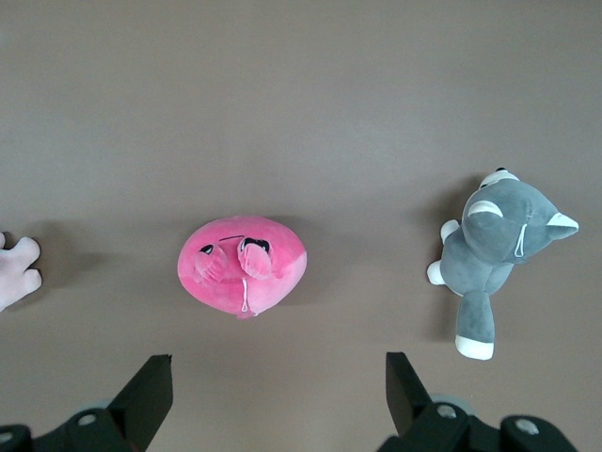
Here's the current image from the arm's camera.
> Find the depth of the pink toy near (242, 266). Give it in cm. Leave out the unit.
44.2
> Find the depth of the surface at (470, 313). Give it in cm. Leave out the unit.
52.8
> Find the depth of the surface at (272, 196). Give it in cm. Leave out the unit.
61.0
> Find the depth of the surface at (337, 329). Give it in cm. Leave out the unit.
64.0
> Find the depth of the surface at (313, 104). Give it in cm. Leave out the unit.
59.0
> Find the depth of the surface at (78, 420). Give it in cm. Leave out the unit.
10.2
